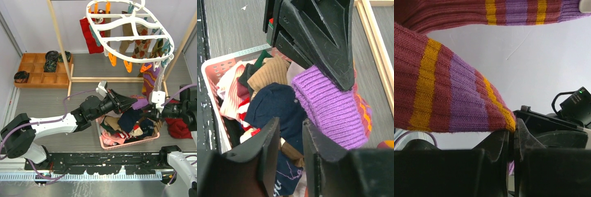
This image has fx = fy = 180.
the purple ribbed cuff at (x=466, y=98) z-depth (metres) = 0.127
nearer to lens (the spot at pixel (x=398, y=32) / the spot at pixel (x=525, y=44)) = spot at pixel (x=398, y=32)
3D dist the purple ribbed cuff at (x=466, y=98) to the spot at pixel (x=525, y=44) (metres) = 0.508
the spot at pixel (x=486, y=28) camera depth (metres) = 0.571
